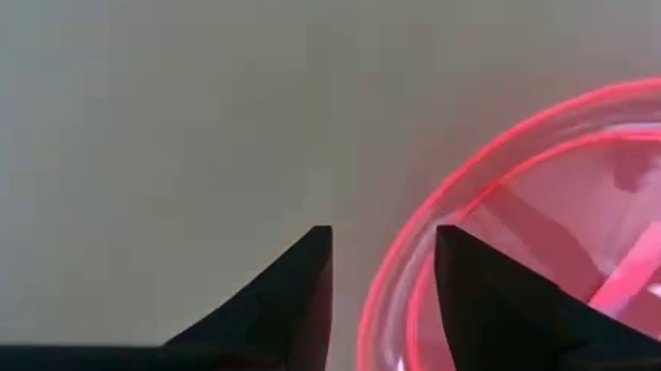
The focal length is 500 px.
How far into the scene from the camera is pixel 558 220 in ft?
0.476

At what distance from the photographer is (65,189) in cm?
13.4

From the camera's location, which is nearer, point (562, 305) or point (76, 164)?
point (562, 305)

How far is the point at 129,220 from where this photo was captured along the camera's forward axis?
0.456ft

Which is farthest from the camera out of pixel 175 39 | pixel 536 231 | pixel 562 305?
pixel 536 231

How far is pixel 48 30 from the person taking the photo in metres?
0.118

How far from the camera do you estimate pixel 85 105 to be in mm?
125

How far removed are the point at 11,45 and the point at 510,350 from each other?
0.126 meters

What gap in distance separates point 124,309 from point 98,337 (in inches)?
0.49

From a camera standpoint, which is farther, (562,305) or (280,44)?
(280,44)

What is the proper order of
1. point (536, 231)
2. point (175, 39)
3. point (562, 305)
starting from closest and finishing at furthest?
point (562, 305)
point (175, 39)
point (536, 231)

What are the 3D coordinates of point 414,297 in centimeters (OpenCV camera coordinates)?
(2.5, 3.4, 15.4)

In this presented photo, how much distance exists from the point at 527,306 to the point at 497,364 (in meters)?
0.012

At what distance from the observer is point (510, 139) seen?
5.45 inches

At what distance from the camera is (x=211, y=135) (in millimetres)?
131

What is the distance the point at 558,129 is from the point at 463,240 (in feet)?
0.203

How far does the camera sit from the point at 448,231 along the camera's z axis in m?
0.103

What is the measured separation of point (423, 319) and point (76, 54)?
12.2 cm

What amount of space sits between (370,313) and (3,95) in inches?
4.59

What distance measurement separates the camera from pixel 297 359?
65 millimetres

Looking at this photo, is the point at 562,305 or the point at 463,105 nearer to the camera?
the point at 562,305

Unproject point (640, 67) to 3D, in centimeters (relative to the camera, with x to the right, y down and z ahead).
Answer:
(8.4, -3.2, 13.3)

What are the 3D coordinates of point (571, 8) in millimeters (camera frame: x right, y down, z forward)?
(62, -46, 125)
